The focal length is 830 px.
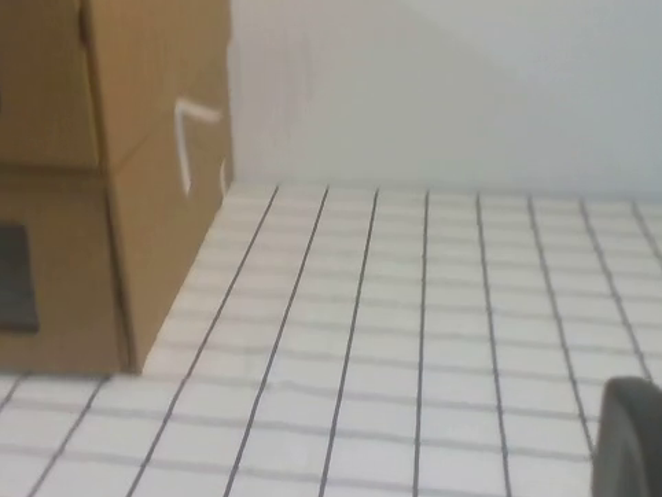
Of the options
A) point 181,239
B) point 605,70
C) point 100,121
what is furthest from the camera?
point 605,70

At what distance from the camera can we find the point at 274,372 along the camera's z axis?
520mm

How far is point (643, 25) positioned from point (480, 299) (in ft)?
0.961

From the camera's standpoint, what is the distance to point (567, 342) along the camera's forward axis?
560 millimetres

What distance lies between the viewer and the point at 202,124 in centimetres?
66.4

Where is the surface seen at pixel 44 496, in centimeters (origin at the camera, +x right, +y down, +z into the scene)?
(-14.3, 12.4, 41.6)

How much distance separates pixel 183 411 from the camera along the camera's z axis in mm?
482

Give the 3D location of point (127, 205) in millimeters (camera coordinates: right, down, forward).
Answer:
(-115, -24, 472)

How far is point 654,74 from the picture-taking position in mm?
730

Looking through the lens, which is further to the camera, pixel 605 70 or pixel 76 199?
pixel 605 70

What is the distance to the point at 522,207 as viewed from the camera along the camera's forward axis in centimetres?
76.9

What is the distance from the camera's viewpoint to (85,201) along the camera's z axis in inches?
17.82

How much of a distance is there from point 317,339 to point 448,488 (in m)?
0.158

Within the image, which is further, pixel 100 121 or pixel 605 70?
pixel 605 70

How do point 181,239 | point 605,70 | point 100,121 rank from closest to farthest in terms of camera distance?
1. point 100,121
2. point 181,239
3. point 605,70

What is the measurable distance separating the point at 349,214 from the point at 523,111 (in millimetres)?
184

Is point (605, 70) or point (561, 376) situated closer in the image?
point (561, 376)

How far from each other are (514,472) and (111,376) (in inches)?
9.70

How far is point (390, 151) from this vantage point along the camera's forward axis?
792 millimetres

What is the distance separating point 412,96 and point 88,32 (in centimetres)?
40.3

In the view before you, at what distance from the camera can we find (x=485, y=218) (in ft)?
2.444

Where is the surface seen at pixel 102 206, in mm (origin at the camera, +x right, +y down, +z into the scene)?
(-124, -23, 455)

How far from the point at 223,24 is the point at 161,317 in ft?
0.955
